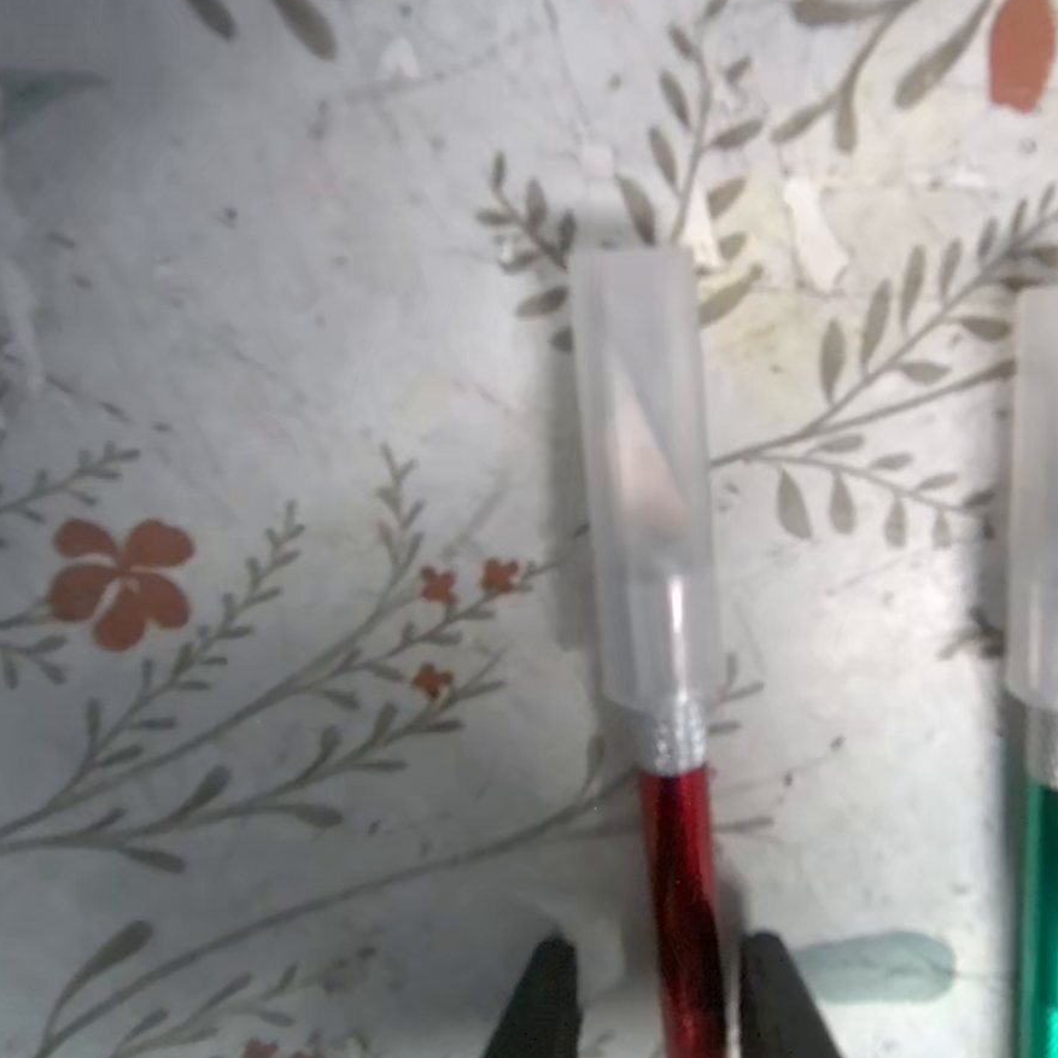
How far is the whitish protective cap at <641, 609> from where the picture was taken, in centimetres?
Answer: About 8.0cm.
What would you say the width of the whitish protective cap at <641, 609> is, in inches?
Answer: About 0.5in.
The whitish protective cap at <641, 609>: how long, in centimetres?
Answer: About 4.3cm.
